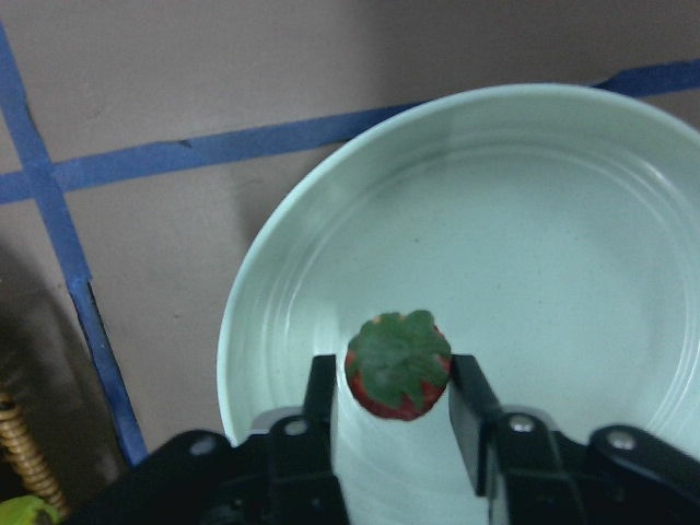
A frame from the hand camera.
- the plate seen at [523, 212] along-axis distance ahead of gripper: 2.9 centimeters.
- the strawberry seen at [397, 360] distance from fingertips: 1.4 centimeters.
- shift to point the gripper at the plate seen at [523, 212]: Right 4.4 centimeters and up 5.1 centimeters.
